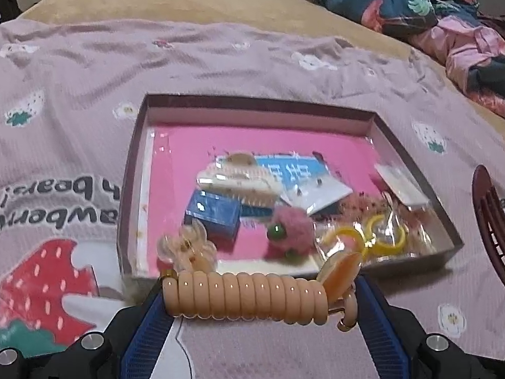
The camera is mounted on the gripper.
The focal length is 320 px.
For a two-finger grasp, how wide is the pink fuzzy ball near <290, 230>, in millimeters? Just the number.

37

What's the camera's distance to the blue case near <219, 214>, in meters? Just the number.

0.246

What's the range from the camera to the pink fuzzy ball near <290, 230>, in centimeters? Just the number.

24.4

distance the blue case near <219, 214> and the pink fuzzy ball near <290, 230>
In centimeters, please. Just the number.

5.7

